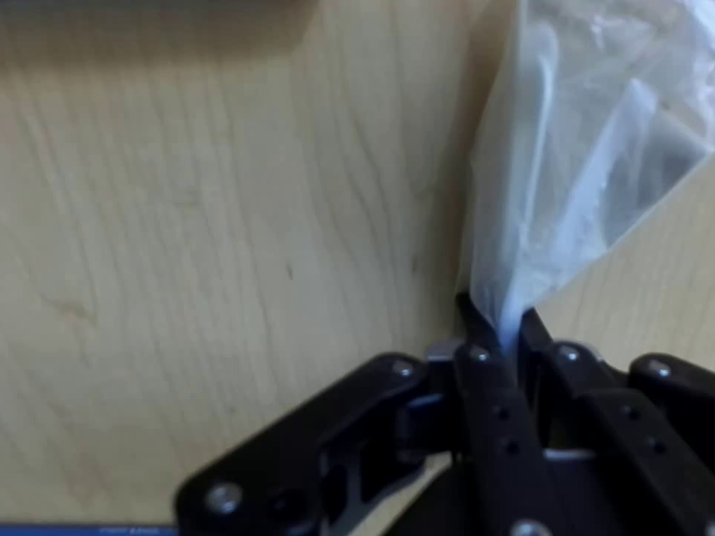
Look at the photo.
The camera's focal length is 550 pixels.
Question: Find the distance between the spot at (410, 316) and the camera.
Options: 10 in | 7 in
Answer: 7 in

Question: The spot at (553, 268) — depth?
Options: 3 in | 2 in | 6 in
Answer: 6 in

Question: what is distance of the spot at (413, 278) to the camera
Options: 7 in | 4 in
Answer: 7 in

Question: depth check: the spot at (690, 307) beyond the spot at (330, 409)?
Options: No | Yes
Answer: Yes

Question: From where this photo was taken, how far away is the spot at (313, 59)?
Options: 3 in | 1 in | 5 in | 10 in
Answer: 5 in

